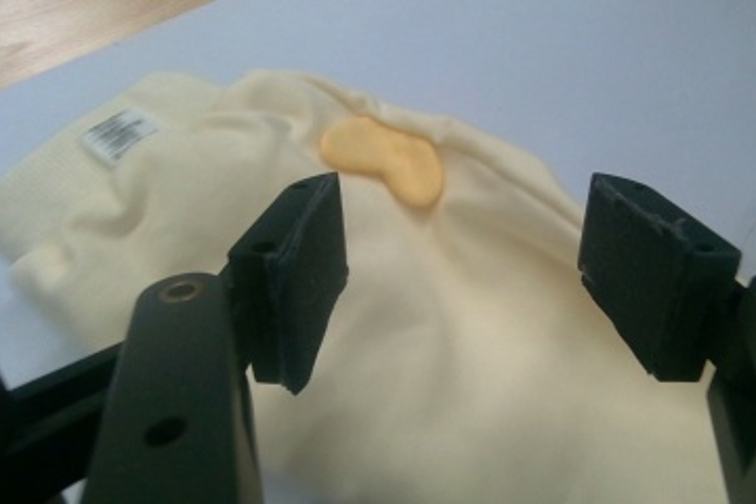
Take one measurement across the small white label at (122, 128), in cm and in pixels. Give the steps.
True size ≈ 2.0 cm
Opposite edges: (93, 153), (143, 111)
Size in pixels = √((143 - 93)² + (153 - 111)²) = 65 px
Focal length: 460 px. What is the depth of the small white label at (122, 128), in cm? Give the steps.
Distance = focal length × true size / size in pixels = 460 × 2.0 / 65 = 14.2 cm
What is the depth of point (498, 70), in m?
0.261
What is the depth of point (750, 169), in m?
0.251
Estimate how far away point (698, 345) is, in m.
0.085
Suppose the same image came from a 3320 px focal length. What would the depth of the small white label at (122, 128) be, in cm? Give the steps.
Distance = focal length × true size / size in pixels = 3320 × 2.0 / 65 = 102.2 cm
